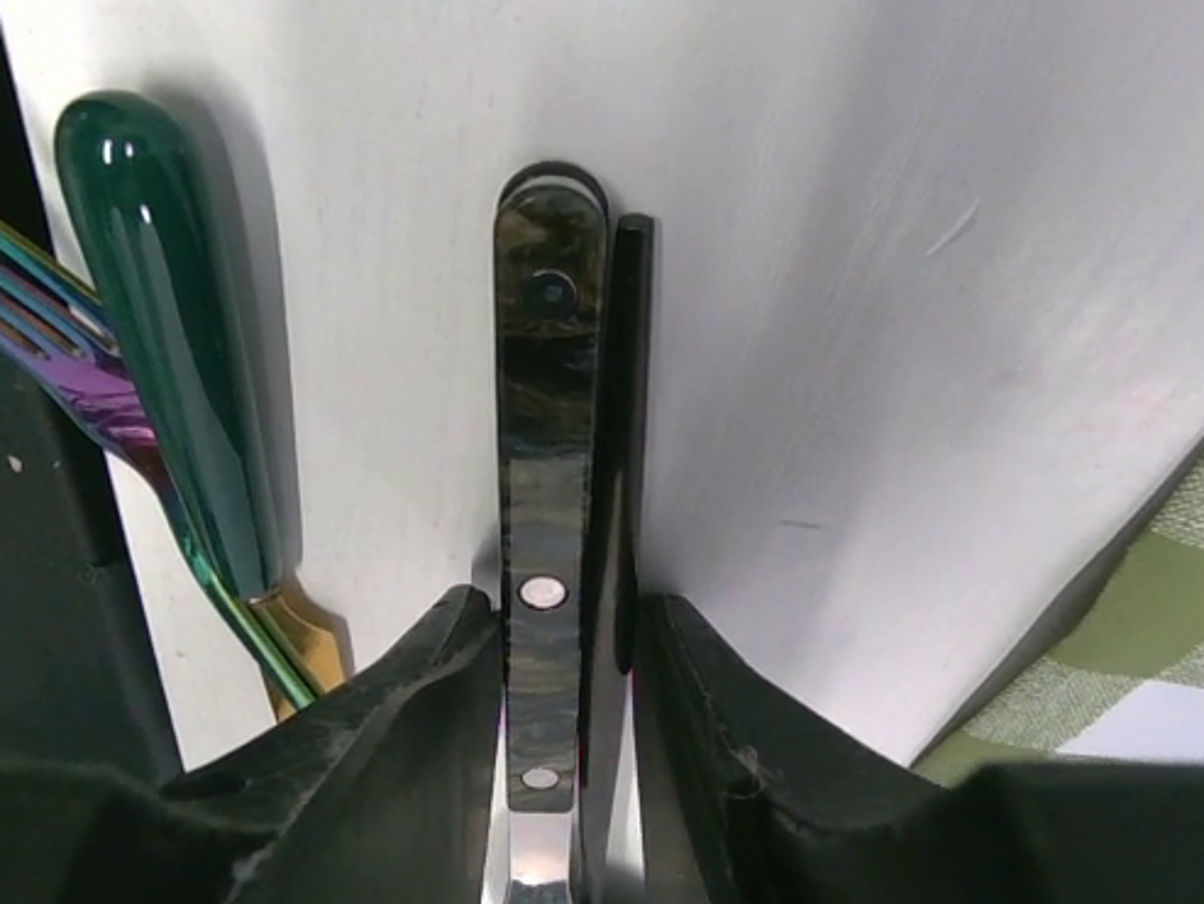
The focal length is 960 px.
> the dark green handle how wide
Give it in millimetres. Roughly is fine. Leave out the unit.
14
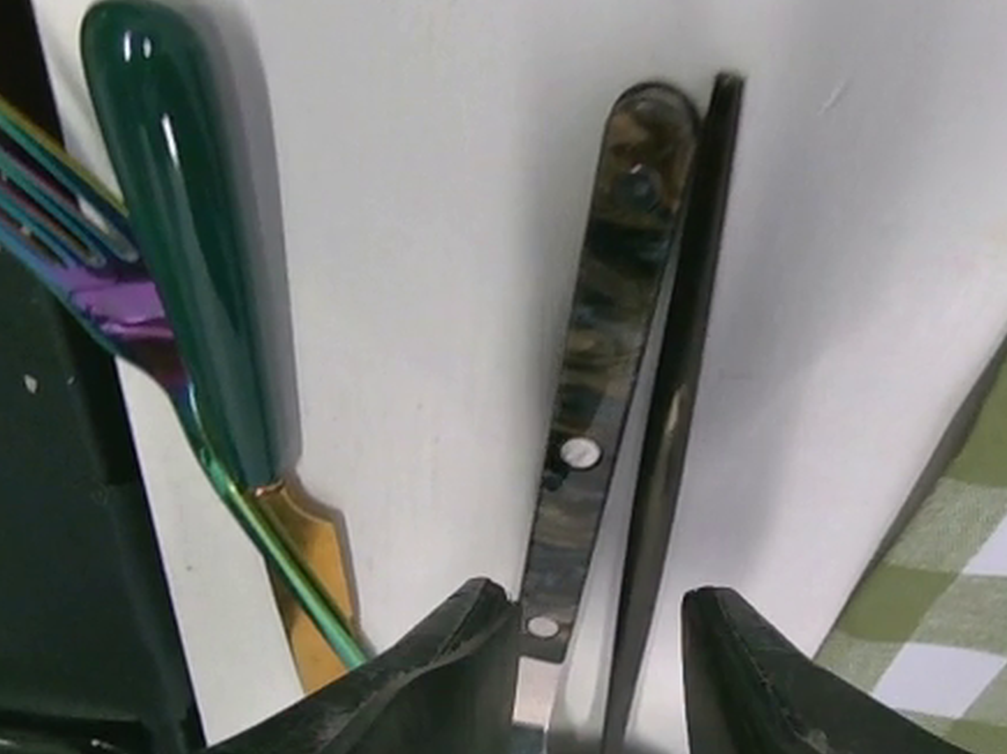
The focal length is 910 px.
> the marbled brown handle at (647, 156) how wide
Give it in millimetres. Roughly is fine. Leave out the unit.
12
